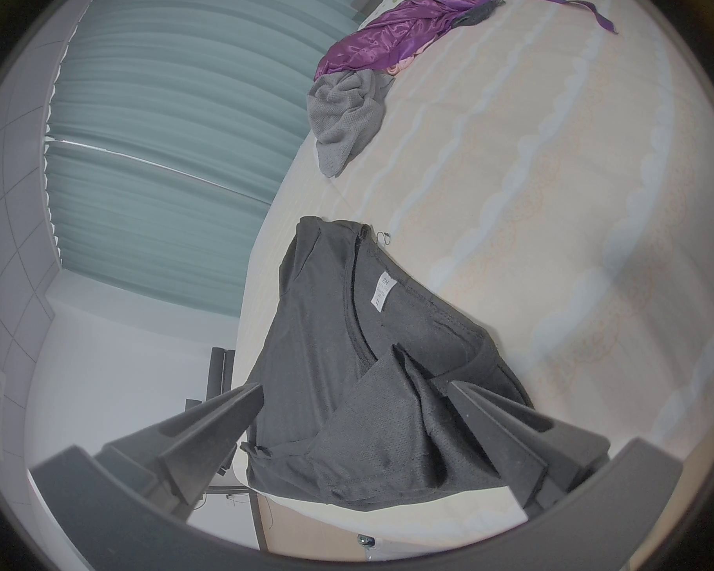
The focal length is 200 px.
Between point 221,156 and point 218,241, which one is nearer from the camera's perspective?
point 221,156

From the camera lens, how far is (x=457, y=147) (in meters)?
0.151

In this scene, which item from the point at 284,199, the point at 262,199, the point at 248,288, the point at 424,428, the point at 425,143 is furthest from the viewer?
the point at 262,199

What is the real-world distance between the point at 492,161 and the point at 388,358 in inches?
6.67

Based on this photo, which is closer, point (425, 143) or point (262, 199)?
point (425, 143)

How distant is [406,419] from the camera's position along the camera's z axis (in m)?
0.114

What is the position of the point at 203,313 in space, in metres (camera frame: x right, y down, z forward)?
(-1.960, 0.361, 2.177)

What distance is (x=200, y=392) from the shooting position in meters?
1.661

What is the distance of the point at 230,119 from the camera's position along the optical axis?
3.304 feet

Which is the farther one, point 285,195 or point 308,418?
point 285,195

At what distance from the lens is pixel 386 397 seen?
134 millimetres

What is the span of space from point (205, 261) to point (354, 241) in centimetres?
213.0

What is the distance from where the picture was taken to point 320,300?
27.2cm

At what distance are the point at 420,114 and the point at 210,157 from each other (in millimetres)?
1663

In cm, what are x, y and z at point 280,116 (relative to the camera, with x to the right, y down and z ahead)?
(-52.5, -118.0, 110.4)

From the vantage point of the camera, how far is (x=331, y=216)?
32.7cm

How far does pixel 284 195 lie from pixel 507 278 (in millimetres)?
954

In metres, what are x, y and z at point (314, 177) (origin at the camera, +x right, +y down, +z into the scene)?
(-0.109, -0.285, 0.489)

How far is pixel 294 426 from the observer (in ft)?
0.825

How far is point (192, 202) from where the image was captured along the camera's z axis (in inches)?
51.29

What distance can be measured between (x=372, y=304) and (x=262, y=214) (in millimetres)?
1724

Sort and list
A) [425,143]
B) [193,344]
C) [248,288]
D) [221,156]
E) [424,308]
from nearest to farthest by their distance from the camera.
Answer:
[424,308], [425,143], [248,288], [221,156], [193,344]

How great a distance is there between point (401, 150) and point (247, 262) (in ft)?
6.653
